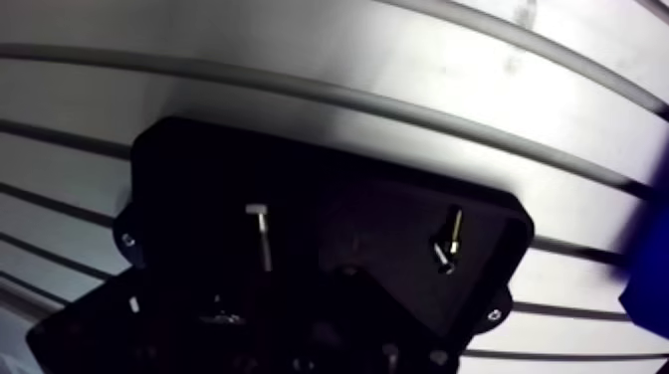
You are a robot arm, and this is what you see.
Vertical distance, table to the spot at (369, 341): 9.5 cm
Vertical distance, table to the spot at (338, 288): 7.2 cm
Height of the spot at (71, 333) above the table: 10.8 cm
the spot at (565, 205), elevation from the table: 0.0 cm
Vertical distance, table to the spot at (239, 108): 0.0 cm
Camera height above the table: 16.4 cm
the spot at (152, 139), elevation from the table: 1.5 cm
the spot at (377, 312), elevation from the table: 8.4 cm
